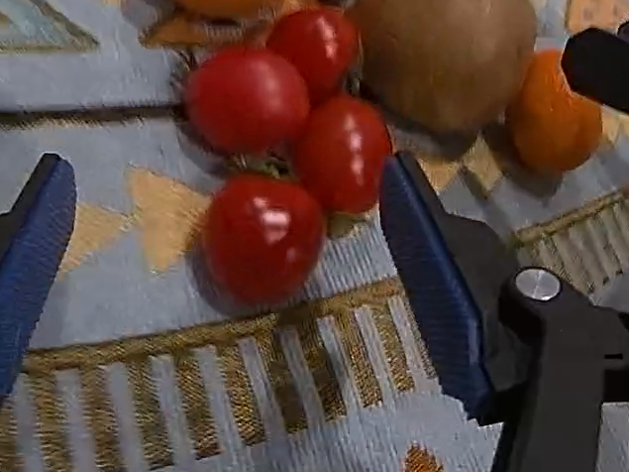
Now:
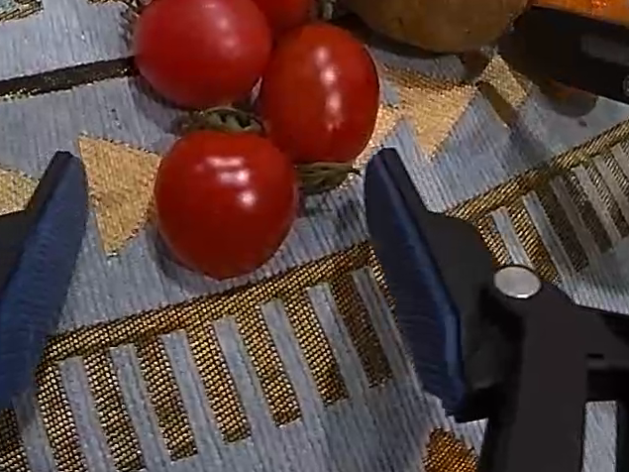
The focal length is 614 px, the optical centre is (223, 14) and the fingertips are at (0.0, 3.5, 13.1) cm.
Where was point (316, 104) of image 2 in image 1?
[343, 162]
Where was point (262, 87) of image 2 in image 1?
[299, 143]
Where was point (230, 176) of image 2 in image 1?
[272, 216]
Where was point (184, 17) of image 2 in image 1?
[237, 74]
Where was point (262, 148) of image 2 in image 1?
[298, 194]
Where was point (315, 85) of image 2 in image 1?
[343, 146]
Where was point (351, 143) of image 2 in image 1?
[367, 198]
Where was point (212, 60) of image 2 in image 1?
[259, 115]
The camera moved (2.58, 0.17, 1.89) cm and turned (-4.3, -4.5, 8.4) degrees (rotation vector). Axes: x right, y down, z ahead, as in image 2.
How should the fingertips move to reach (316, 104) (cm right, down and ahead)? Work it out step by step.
In image 1: (343, 162)
Lens distortion: small
With the camera's turn undone = (343, 162) rotated by (4.3, 4.5, -8.4) degrees = (409, 94)
Parallax in x = 409 - 316 = 93 px
Pixels from centre = 409 - 223 = 186 px
Depth = (focal length * move right - pixels from centre * move ahead) / parallax = (614 * 2.58 - 186 * 1.89) / 93 = (1584.12 - 351.54) / 93 = 1232.58 / 93 = 13.3 cm
Right of the camera = (x - centre x) * depth / focal length = (316 - 223) * 13.3 / 614 = 2.0 cm
Down from the camera = (y - centre y) * depth / focal length = (104 - 14) * 13.3 / 614 = 1.9 cm
Offset = (right, down, depth) - fingertips = (2.0, 1.9, 13.3) - (0.0, 3.5, 13.1) = (2.0, -1.6, 0.2) cm
Would the fingertips close on that exact spot? maybe
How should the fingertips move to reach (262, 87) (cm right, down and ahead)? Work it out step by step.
In image 1: (299, 143)
Lens distortion: small
With the camera's turn undone = (299, 143) rotated by (4.3, 4.5, -8.4) degrees = (362, 81)
Parallax in x = 362 - 262 = 100 px
Pixels from centre = 362 - 223 = 139 px
Depth = (focal length * move right - pixels from centre * move ahead) / parallax = (614 * 2.58 - 139 * 1.89) / 100 = (1584.12 - 262.71) / 100 = 1321.41 / 100 = 13.2 cm
Right of the camera = (x - centre x) * depth / focal length = (262 - 223) * 13.2 / 614 = 0.8 cm
Down from the camera = (y - centre y) * depth / focal length = (87 - 14) * 13.2 / 614 = 1.6 cm
Offset = (right, down, depth) - fingertips = (0.8, 1.6, 13.2) - (0.0, 3.5, 13.1) = (0.8, -1.9, 0.1) cm
Would the fingertips close on that exact spot? maybe
